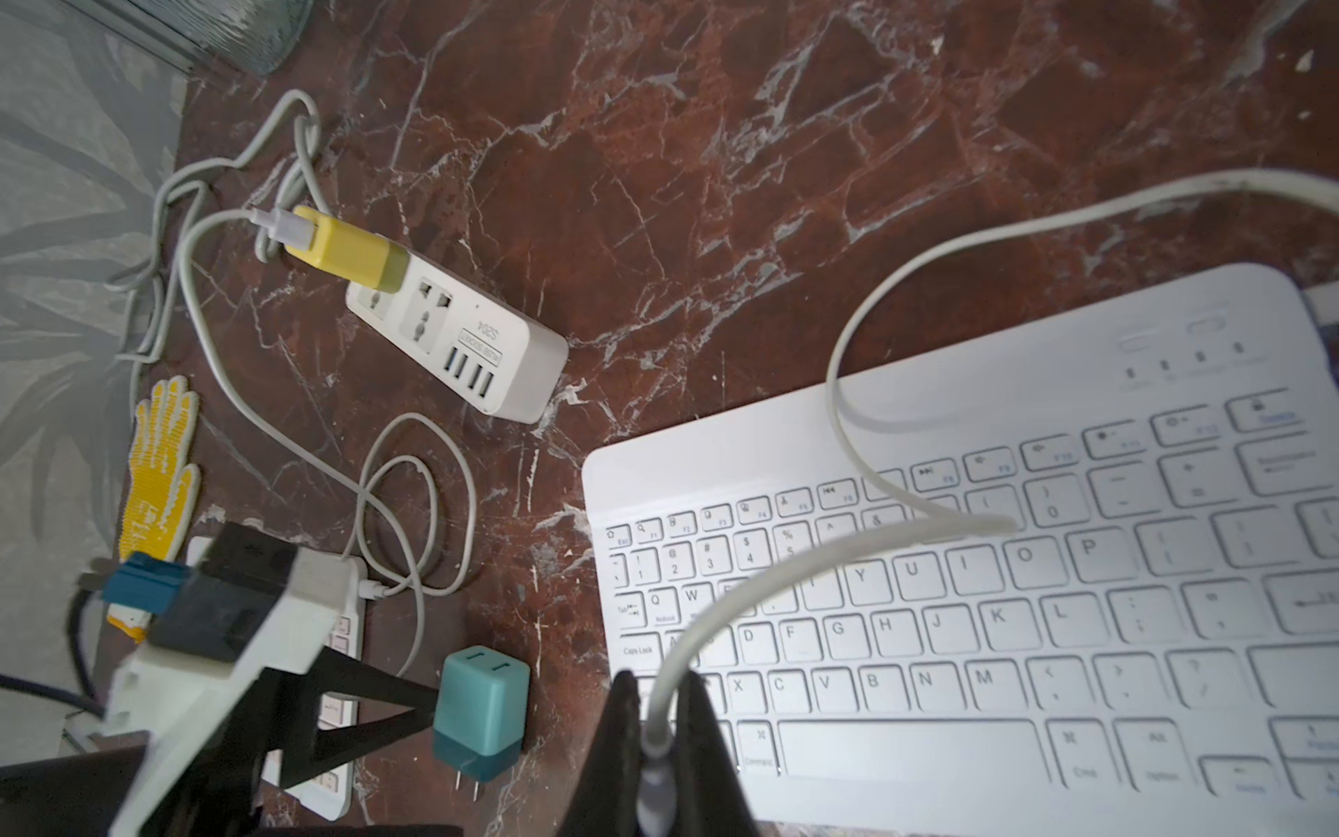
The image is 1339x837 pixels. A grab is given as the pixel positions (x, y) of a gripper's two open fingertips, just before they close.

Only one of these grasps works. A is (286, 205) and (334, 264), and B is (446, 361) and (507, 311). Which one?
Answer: A

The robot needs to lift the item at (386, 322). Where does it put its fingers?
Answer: [[440, 388], [481, 267]]

